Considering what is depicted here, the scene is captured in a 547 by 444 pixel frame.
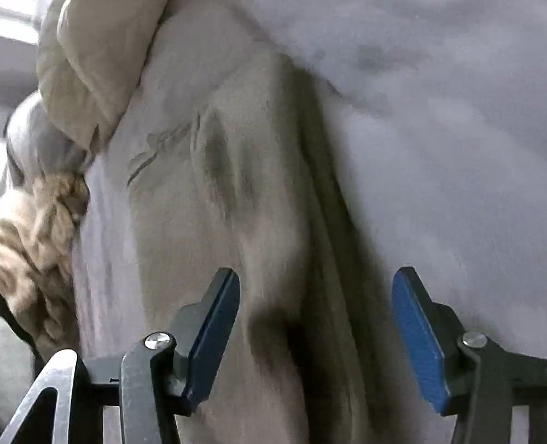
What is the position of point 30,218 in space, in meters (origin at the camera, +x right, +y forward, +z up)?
(-0.744, 0.826, -0.013)

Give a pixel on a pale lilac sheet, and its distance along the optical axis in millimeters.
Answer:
(542, 91), 101 millimeters

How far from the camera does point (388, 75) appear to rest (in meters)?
0.164

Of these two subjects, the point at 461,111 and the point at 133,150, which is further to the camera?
the point at 133,150

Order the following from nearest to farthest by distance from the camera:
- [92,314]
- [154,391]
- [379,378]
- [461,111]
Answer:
[154,391], [461,111], [379,378], [92,314]

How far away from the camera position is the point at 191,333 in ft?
0.293

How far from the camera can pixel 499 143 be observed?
11.7 centimetres

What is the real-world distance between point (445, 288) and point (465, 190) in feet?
0.151

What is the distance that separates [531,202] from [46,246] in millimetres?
966

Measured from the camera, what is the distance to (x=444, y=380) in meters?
0.067

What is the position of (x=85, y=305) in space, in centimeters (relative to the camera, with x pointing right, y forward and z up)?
(-43.6, 67.0, -19.8)

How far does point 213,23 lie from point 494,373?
0.377 m

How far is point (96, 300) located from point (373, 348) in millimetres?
606

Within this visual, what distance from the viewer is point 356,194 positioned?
0.596 feet

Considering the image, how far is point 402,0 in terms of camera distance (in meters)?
0.151

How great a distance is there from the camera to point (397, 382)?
157mm

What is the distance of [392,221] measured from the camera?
16.3 centimetres

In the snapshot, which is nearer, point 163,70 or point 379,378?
point 379,378
